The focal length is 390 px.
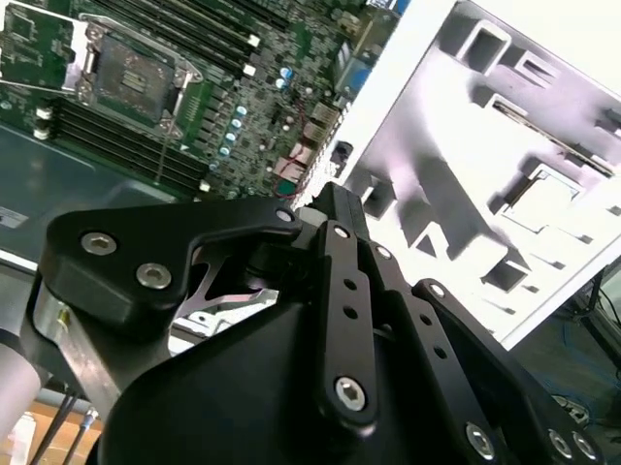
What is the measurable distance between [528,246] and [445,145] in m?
0.158

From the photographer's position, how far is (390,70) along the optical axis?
0.569 feet

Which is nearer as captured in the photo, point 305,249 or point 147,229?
point 147,229

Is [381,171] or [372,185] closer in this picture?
[372,185]

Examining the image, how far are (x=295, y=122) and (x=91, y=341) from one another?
0.956 feet

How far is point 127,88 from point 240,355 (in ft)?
1.066

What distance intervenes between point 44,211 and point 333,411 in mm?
309

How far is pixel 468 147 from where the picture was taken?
0.357 meters

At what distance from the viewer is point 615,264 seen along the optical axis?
125.7 centimetres

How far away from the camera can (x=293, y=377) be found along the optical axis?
0.236 feet

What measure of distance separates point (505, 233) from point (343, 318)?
0.382 metres

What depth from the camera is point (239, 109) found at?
326 mm

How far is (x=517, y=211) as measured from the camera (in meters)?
0.376

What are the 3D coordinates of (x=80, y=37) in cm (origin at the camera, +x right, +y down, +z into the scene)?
(-18.0, -15.1, 29.8)

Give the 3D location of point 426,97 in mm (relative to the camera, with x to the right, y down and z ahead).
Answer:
(103, -116, 336)

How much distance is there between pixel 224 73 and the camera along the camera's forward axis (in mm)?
318

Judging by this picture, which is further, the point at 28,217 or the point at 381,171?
the point at 381,171

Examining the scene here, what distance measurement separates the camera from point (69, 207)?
0.303 meters

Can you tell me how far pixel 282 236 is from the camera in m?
0.112

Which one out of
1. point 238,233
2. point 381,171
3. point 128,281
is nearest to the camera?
point 128,281

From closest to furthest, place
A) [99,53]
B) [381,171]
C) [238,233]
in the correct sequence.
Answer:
1. [238,233]
2. [99,53]
3. [381,171]

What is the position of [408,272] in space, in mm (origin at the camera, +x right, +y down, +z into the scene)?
(115, 50, 444)

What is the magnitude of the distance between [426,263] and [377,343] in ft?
1.195
